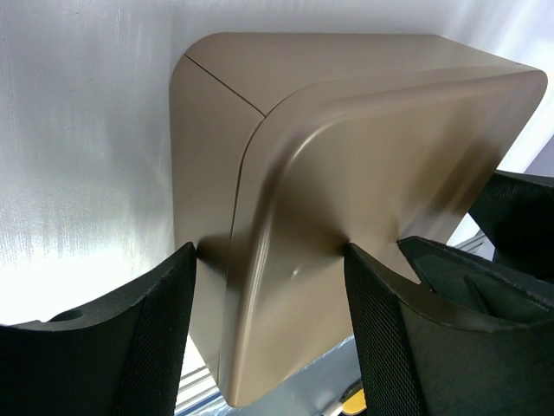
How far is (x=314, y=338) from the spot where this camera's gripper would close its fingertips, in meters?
0.069

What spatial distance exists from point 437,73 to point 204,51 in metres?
0.087

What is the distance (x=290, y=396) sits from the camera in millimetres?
516

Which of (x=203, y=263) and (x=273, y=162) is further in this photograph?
(x=203, y=263)

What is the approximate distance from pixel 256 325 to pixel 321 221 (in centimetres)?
5.0

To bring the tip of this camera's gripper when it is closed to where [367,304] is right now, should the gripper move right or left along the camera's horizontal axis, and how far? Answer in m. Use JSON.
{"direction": "right", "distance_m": 0.032}

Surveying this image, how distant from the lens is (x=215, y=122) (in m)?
0.103

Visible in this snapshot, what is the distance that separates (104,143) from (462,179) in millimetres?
175

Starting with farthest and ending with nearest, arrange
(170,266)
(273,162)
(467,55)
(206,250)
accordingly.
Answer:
(467,55)
(206,250)
(170,266)
(273,162)

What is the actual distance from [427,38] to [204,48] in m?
0.131

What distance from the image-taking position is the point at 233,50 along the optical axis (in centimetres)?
11.1

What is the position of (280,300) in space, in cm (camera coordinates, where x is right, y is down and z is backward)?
(0.1, 3.5, -13.3)

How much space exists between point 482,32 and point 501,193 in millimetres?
108

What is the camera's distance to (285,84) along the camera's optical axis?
97 millimetres

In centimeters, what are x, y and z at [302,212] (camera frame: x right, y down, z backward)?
(0.8, 0.1, -10.7)

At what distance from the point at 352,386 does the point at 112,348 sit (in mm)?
907

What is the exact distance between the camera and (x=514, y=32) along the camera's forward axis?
0.250 m

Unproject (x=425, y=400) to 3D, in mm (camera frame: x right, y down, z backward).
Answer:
(32, 41, -73)

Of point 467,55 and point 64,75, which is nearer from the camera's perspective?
point 64,75

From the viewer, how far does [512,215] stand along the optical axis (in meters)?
0.233

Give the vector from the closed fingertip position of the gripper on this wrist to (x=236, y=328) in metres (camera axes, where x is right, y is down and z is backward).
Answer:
(-0.013, 0.027, 0.018)

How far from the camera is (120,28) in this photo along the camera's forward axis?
101 mm

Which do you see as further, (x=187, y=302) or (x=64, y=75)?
(x=187, y=302)

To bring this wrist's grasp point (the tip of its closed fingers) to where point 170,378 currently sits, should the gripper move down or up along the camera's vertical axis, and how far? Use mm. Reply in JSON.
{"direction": "down", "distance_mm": 36}

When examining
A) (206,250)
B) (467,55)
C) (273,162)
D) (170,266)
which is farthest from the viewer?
(467,55)

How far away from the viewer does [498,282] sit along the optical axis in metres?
0.156

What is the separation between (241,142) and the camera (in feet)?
0.313
